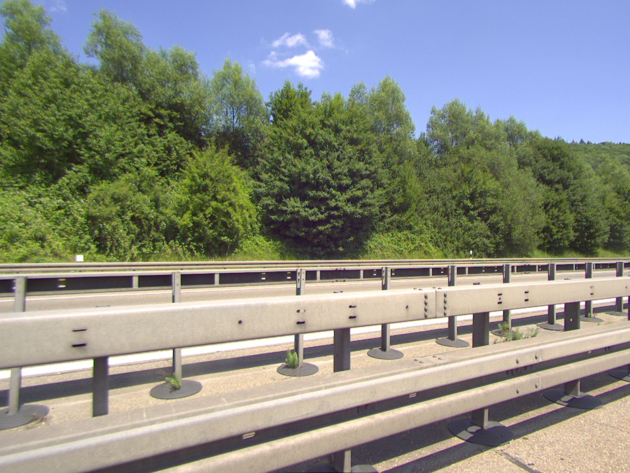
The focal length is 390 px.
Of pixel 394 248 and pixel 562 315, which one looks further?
pixel 394 248

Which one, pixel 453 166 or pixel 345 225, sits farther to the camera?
pixel 453 166

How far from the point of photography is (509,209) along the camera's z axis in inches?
1336

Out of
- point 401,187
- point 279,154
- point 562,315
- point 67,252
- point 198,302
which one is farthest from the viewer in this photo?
point 401,187

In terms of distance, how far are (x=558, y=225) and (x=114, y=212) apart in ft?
136

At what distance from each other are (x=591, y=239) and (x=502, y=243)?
15799 mm

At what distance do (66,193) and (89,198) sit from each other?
131cm

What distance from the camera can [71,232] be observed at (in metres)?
21.0

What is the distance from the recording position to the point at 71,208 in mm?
21130

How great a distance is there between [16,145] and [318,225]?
1872 centimetres

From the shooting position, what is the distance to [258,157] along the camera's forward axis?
29.9 metres

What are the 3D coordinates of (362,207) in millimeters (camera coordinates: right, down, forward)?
(3292, -1902, 26442)

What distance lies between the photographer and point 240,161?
32814 mm

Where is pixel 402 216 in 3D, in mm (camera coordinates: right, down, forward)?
(7242, -1560, 31796)

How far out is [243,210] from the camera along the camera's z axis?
81.8ft

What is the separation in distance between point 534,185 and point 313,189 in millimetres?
24456

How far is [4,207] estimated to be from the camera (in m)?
19.6

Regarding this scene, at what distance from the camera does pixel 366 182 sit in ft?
88.7

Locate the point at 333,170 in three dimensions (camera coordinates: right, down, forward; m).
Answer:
(1.20, -4.16, 25.44)

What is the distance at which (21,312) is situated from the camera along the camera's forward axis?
8.49 metres

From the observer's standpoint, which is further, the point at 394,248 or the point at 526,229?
the point at 526,229

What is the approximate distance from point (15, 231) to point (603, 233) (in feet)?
192

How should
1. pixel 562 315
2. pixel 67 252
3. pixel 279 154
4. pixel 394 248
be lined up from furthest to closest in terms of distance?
pixel 394 248, pixel 279 154, pixel 67 252, pixel 562 315
